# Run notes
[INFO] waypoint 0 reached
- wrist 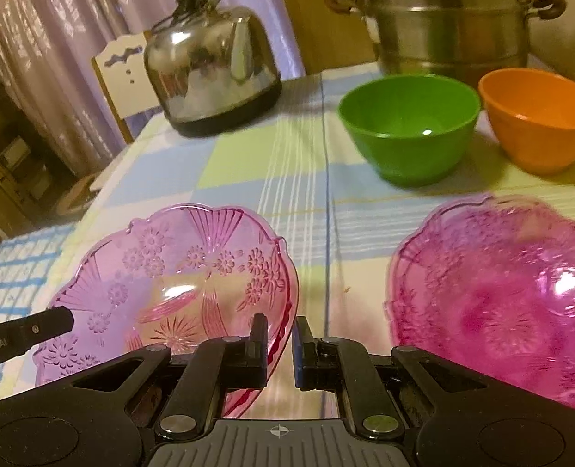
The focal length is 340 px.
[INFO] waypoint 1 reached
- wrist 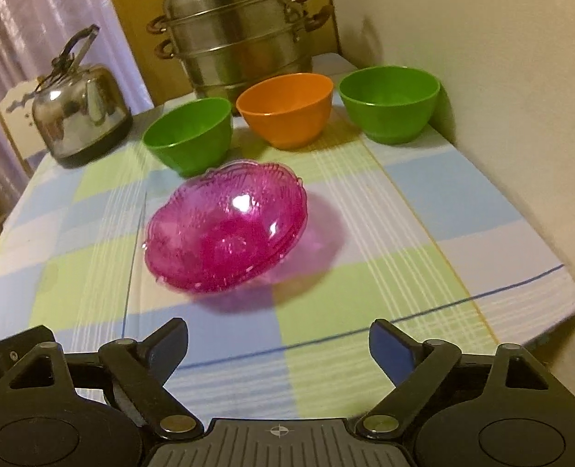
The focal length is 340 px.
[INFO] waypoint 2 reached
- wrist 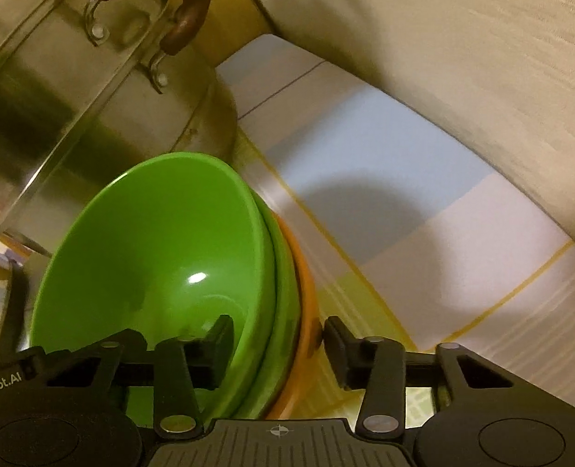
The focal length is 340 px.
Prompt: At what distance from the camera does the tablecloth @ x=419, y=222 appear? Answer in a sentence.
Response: From the viewpoint of this photo, the tablecloth @ x=419, y=222 is 20.8 cm away.

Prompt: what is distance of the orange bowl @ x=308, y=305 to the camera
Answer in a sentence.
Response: The camera is separated from the orange bowl @ x=308, y=305 by 12.2 cm.

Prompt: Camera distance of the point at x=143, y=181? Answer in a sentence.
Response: Looking through the camera, the point at x=143, y=181 is about 16.2 cm away.

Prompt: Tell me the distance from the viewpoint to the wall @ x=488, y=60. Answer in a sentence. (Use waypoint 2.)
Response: The wall @ x=488, y=60 appears at a camera distance of 14.9 cm.

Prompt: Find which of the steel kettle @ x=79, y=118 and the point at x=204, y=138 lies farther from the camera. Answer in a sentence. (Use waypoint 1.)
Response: Out of the steel kettle @ x=79, y=118 and the point at x=204, y=138, the one further from the camera is the steel kettle @ x=79, y=118.

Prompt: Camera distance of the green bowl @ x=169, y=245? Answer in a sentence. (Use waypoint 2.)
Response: From the lens, the green bowl @ x=169, y=245 is about 18.3 cm away.

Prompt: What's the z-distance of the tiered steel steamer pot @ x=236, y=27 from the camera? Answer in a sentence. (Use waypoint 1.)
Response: Judging by eye, the tiered steel steamer pot @ x=236, y=27 is 50.6 cm from the camera.

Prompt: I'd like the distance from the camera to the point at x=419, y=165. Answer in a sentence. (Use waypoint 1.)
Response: The camera is separated from the point at x=419, y=165 by 42.2 cm.

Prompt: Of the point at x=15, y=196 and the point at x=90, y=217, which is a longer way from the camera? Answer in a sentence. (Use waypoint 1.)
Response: Of the pair the point at x=15, y=196 and the point at x=90, y=217, the one farther out is the point at x=15, y=196.

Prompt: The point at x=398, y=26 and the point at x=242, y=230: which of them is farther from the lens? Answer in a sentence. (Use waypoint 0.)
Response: Ranking the point at x=398, y=26 and the point at x=242, y=230 by depth, the farther comes out as the point at x=398, y=26.

